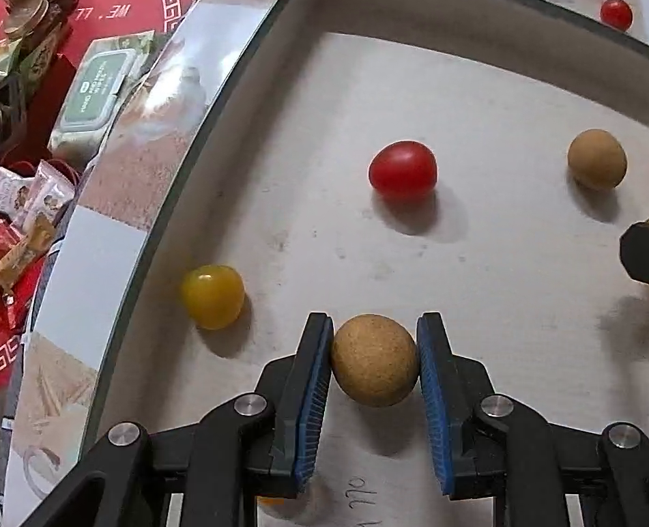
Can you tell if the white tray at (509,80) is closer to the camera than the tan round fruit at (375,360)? no
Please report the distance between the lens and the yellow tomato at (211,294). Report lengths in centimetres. 13.4
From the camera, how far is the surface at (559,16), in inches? 5.6
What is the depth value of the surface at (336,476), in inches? 5.2
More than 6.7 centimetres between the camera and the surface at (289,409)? yes
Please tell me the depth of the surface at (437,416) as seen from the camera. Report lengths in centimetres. 8.4
